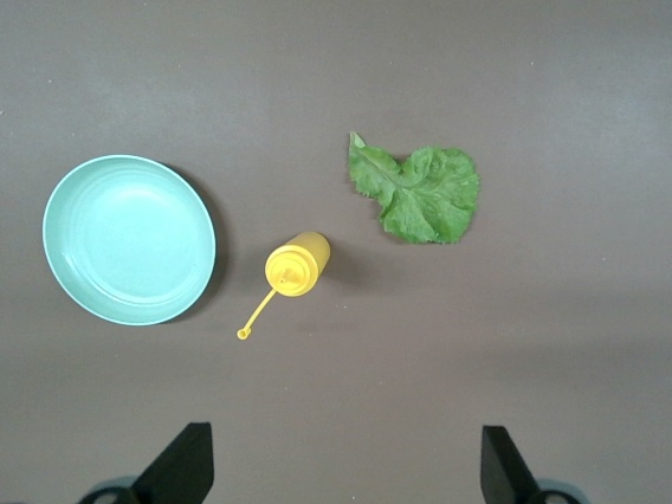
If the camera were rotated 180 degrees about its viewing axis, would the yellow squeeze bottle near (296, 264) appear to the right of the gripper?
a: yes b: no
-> a
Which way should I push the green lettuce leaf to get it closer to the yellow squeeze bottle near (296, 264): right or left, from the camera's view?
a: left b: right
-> a
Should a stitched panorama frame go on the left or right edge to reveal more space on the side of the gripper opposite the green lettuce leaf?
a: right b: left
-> b
